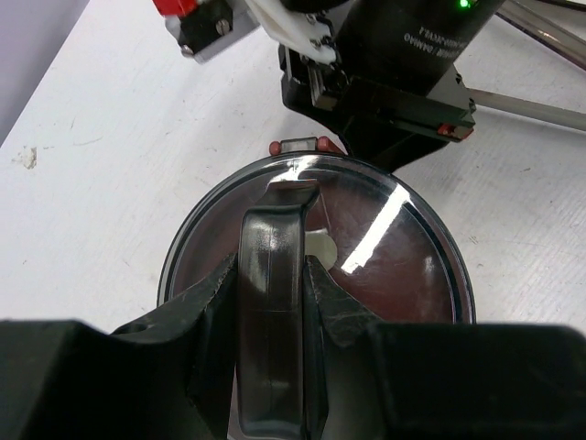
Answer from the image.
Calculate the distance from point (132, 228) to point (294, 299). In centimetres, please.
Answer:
~29.3 cm
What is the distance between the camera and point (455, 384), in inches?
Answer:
I'd estimate 1.2 in.
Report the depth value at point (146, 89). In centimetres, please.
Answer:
Depth: 38.0 cm.
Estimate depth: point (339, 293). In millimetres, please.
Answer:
About 101 mm from the camera.
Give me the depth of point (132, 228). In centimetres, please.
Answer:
Estimated at 36.5 cm.
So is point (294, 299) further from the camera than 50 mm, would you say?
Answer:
yes
